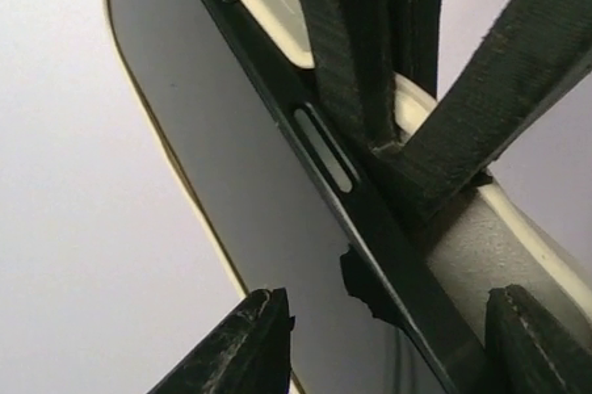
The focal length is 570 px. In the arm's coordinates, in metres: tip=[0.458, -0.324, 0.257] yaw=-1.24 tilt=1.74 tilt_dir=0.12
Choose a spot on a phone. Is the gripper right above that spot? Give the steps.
Phone: pixel (394, 371)
Spot straight below the gripper: (385, 319)
Offset right in the image: about -0.004 m
Offset up in the image: about -0.004 m
Image right, in the arm's axes = (cos(yaw), sin(yaw)) = (cos(-1.24), sin(-1.24)) = (0.325, -0.946)
Image up, in the arm's axes = (-sin(yaw), cos(yaw)) = (0.946, 0.325)
Move = offset right * image right + offset up * image up = -0.004 * (0.325, -0.946) + (-0.004) * (0.946, 0.325) = (-0.005, 0.002) m
New position = tip + move = (0.458, -0.324) + (-0.005, 0.002) = (0.453, -0.322) m
Distance to move = sqrt((-0.005)^2 + 0.002^2) = 0.005 m
Lined up (within 0.02 m)? 0.005 < 0.02, so yes
